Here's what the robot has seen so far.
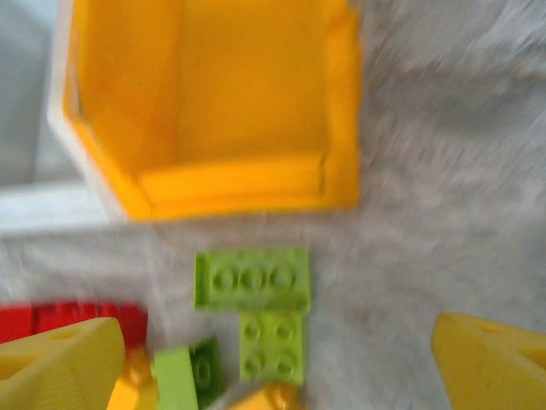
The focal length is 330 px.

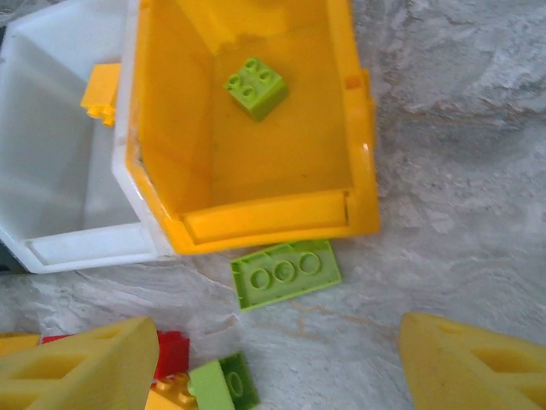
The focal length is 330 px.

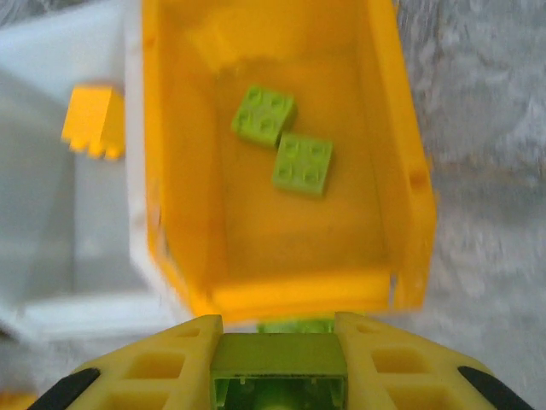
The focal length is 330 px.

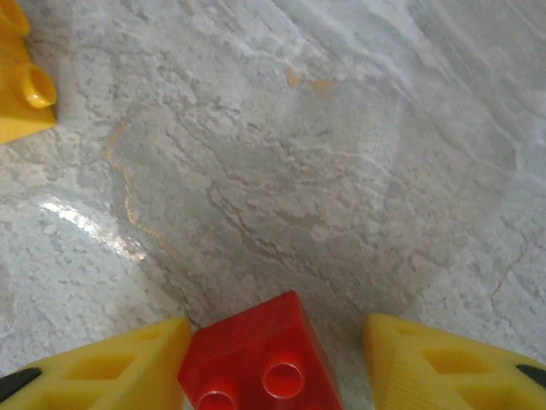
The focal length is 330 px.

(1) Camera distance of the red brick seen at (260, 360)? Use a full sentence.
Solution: The camera is separated from the red brick seen at (260, 360) by 0.075 m.
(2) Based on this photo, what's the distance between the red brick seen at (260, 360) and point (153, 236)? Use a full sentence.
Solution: Taking depth into account, the red brick seen at (260, 360) and point (153, 236) are 0.043 m apart.
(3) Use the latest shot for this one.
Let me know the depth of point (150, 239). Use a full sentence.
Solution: Seen from the camera, point (150, 239) lies at a depth of 0.090 m.
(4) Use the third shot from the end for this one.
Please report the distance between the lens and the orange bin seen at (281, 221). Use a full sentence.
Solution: The photo places the orange bin seen at (281, 221) at a depth of 0.179 m.
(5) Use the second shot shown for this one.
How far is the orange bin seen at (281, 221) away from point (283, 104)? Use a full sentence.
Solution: The actual distance between the orange bin seen at (281, 221) and point (283, 104) is close to 0.101 m.
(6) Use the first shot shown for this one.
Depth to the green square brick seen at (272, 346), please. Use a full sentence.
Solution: The distance from the camera to the green square brick seen at (272, 346) is 0.159 m.
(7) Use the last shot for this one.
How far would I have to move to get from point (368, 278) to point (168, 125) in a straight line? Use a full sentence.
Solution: In the real scene, point (368, 278) and point (168, 125) are separated by 0.068 m, point to point.
